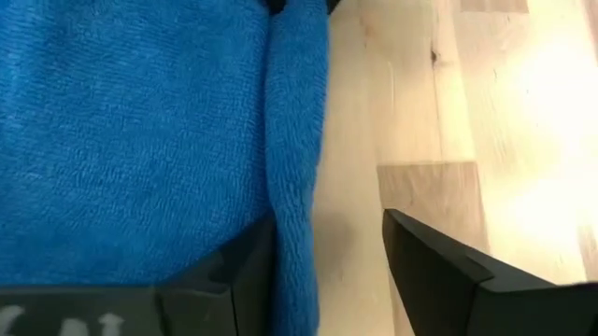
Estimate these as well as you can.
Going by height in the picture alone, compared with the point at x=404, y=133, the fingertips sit lower.
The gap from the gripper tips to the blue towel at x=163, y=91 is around 3.2in.
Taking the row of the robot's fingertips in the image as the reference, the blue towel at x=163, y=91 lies above it.
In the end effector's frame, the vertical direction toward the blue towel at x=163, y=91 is up.
